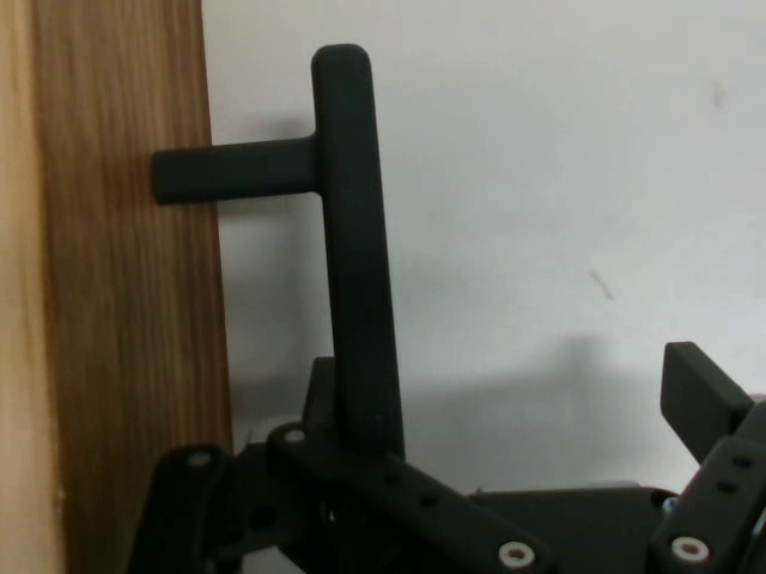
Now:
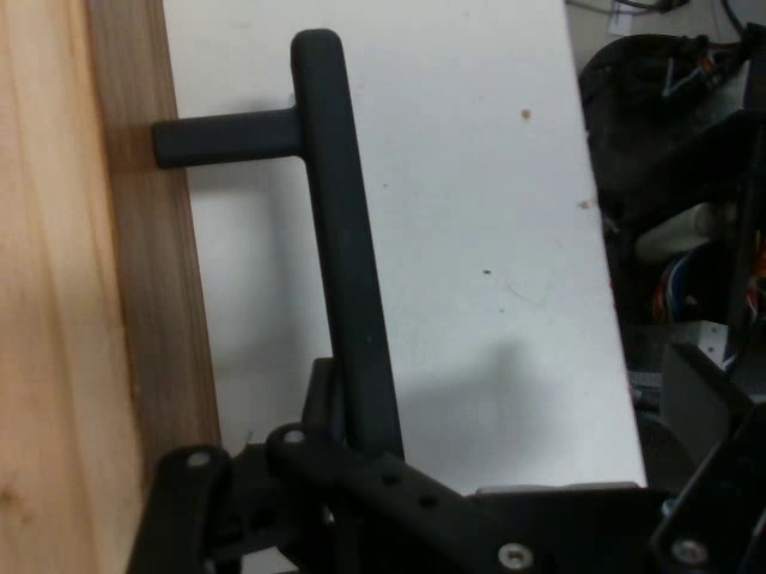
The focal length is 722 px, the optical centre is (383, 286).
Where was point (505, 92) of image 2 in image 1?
out of view
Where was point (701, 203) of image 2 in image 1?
out of view
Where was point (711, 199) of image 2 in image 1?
out of view
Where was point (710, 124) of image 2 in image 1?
out of view
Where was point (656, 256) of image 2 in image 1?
out of view
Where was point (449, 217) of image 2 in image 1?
out of view
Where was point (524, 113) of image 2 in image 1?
out of view
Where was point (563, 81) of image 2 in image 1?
out of view
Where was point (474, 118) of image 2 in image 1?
out of view
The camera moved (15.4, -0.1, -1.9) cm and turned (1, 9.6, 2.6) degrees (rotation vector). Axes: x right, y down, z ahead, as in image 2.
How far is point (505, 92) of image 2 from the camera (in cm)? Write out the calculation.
Match in image 1: out of view, so can't triangulate
Estimated depth: about 27.7 cm
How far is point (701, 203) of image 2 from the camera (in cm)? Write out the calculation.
Match in image 1: out of view, so can't triangulate
Estimated depth: about 59.3 cm
